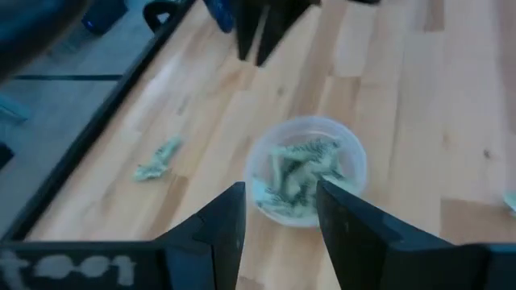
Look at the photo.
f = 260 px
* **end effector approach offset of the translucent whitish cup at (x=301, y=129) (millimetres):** 152
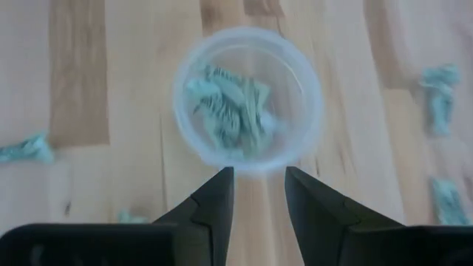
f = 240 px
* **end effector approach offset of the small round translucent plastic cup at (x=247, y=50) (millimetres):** 107
